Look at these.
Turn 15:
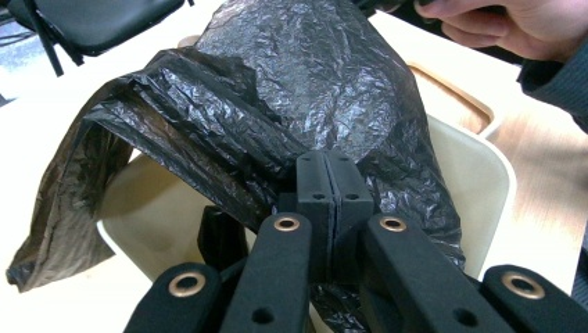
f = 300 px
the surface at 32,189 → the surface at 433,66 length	0.503 m
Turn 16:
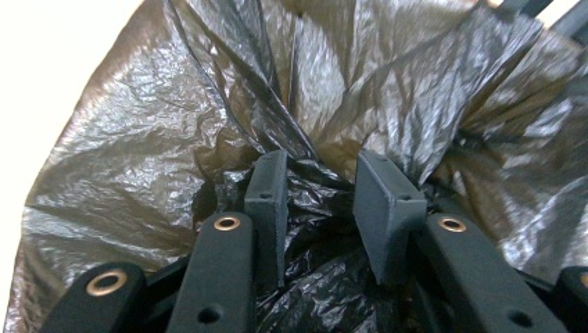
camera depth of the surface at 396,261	0.079 m
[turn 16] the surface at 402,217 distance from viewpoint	0.075 m
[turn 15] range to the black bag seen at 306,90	0.139 m
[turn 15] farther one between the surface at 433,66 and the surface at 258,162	the surface at 433,66
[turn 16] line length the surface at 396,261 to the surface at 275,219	0.034 m
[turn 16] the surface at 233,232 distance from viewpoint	0.069 m
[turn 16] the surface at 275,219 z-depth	0.077 m
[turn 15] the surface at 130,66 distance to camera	0.413 m
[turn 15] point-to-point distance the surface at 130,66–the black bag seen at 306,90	0.373 m
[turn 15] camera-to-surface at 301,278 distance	0.055 m
